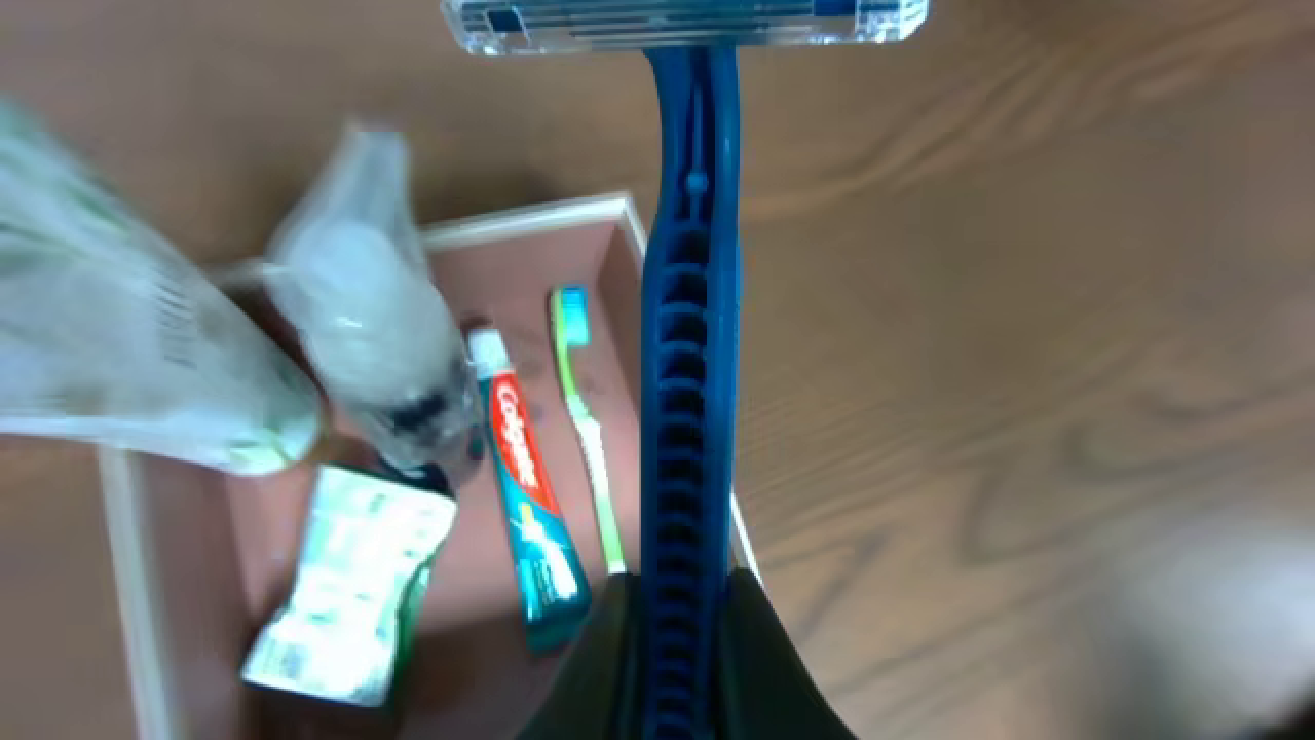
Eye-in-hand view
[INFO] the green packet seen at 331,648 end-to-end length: 84 mm
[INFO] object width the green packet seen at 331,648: 50 mm
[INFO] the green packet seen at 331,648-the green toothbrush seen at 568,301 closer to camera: The green packet
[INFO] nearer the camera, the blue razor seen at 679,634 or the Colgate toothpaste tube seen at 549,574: The blue razor
